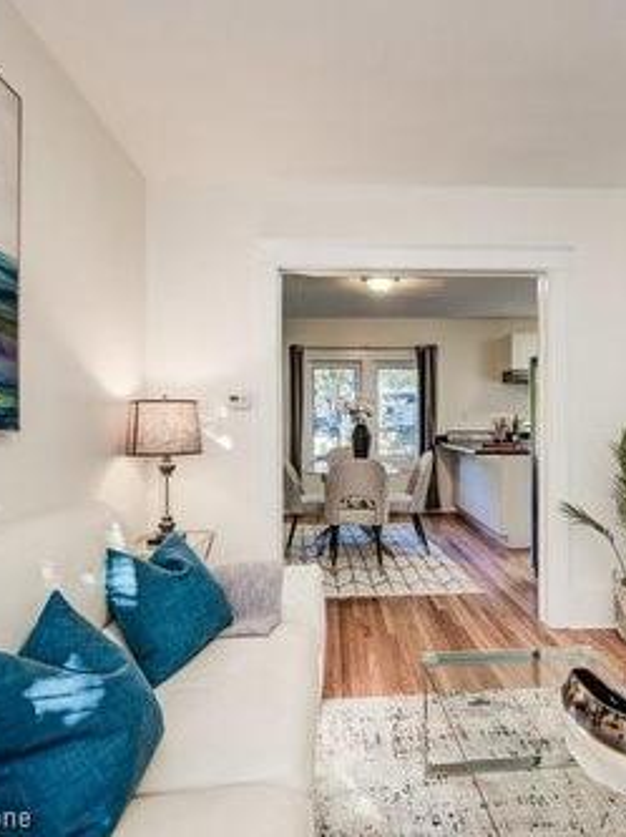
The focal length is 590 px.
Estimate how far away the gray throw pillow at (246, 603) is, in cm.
215.2
